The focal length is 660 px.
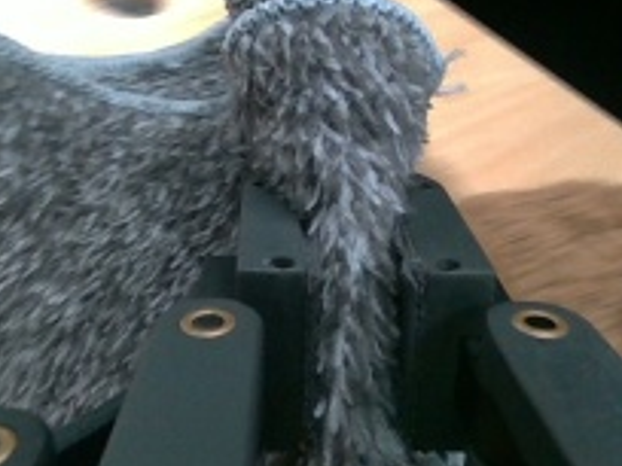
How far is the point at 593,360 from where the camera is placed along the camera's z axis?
0.070 meters

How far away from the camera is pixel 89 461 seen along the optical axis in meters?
0.072

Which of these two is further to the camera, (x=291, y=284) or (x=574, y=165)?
(x=574, y=165)

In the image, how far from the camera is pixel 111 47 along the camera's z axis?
40.8 cm

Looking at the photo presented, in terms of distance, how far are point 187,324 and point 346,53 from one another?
0.053m

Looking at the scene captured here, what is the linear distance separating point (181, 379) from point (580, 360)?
0.042 m

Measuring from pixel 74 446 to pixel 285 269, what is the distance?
32 millimetres

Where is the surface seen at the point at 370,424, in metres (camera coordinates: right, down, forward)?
(0.008, 0.025, 0.087)

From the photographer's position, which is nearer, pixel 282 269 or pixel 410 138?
pixel 282 269

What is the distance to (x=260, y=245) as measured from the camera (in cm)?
9.0

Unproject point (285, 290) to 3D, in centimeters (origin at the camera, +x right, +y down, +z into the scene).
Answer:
(-0.3, 0.7, 8.5)

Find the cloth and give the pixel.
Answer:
[92,205]

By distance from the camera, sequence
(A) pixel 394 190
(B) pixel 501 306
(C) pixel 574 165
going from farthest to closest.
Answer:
(C) pixel 574 165 > (A) pixel 394 190 > (B) pixel 501 306

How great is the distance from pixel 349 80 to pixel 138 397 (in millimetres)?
63

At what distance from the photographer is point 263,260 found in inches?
3.42

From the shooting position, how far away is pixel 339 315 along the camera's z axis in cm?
9.0

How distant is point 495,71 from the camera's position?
0.514m

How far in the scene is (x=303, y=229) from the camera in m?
0.098
